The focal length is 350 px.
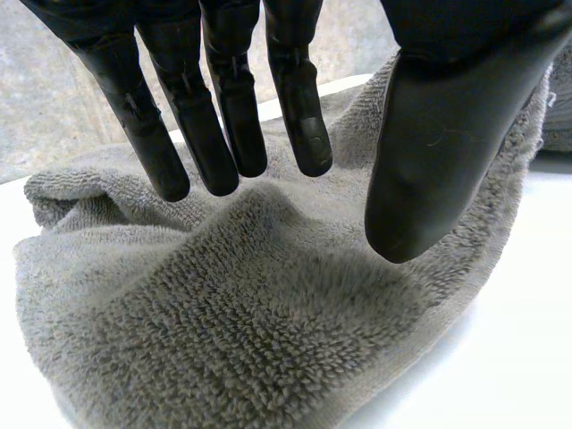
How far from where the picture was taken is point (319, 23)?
0.83 meters

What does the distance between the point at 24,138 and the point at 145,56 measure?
242mm

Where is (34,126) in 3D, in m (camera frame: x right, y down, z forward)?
(-0.406, -0.147, 0.560)

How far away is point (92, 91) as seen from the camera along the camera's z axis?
0.59m

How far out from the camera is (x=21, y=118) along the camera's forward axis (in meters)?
0.55

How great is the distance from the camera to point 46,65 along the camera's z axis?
1.798ft

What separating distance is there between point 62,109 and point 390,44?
0.85m

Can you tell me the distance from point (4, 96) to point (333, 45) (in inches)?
27.38

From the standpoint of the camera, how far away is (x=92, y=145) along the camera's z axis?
616 millimetres

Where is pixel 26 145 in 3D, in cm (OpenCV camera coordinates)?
(-42.0, -11.7, 56.0)

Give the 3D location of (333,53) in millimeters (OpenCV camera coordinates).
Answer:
(119, -417, 884)

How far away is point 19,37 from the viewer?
1.709ft

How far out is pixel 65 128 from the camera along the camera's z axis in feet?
1.92

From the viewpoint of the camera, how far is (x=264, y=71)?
779 mm

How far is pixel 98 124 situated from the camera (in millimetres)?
614
